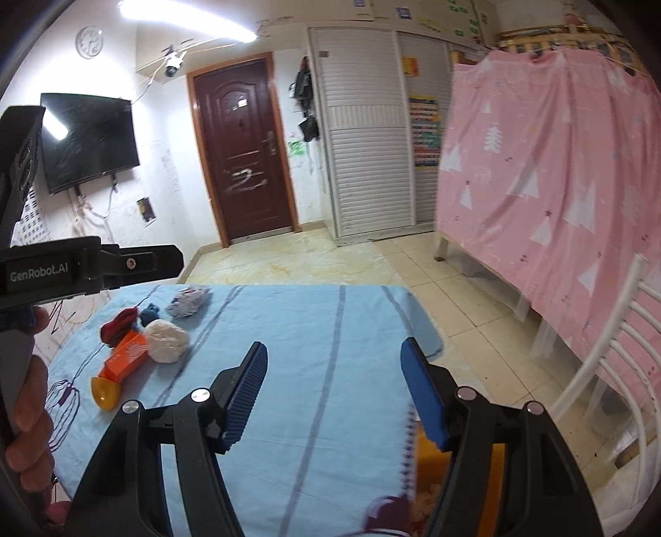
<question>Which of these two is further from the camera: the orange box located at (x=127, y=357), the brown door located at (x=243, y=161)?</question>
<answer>brown door</answer>
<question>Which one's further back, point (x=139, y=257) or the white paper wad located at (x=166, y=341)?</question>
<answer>white paper wad located at (x=166, y=341)</answer>
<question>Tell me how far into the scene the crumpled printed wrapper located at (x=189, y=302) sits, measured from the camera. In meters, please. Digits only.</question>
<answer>0.31</answer>
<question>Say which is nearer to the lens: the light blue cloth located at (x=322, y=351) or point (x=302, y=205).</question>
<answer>light blue cloth located at (x=322, y=351)</answer>
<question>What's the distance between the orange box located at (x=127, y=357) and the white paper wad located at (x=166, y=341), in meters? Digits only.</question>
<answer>0.06</answer>
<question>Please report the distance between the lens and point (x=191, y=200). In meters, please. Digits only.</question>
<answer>2.34</answer>
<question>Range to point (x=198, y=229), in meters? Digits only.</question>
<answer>2.52</answer>
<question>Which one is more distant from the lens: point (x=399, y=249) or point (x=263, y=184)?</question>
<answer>point (x=263, y=184)</answer>
